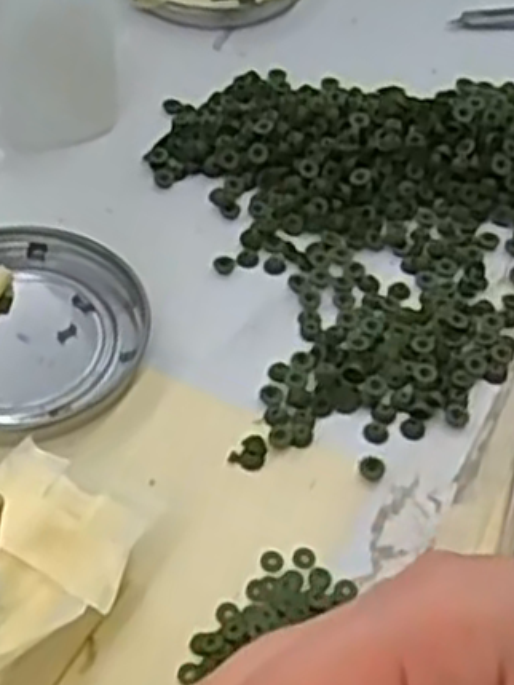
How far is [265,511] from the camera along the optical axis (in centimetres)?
29.8

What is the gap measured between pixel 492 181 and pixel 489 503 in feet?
0.412

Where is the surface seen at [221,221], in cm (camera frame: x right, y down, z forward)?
(-1.2, -4.1, 37.0)

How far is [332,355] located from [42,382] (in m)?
0.087

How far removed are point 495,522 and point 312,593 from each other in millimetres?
55

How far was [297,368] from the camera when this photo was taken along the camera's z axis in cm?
32.9

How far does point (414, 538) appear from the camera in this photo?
29.7 centimetres

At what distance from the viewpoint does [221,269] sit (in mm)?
355

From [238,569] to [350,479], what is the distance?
0.042 metres

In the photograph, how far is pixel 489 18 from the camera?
17.95 inches

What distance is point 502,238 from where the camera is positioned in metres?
0.369

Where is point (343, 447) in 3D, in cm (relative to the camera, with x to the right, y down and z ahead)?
(2.5, 3.0, 31.4)

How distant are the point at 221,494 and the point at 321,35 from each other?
232 mm

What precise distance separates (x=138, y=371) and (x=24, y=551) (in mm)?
89

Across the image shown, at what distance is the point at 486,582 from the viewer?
7.38 inches

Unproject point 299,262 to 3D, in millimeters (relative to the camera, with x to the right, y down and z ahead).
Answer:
(14, -26, 358)

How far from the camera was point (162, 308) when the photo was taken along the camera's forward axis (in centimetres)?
34.0

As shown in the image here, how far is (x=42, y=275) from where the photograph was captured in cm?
34.9
